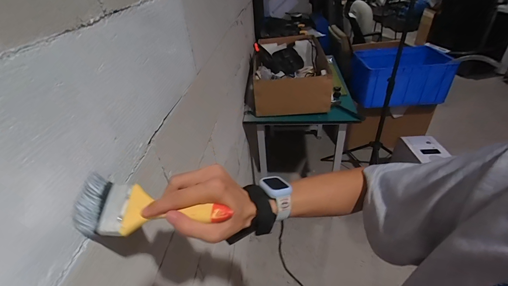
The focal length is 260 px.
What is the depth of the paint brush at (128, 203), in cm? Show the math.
Edge pixels: (84, 182), (229, 219)
Real size across the view ≈ 16.8 cm
Size in the image = sqrt((229 - 84)^2 + (219 - 182)^2) = 150 px
Distance = focal length * real size / size in the image = 260 * 16.8 / 150 = 29.1 cm
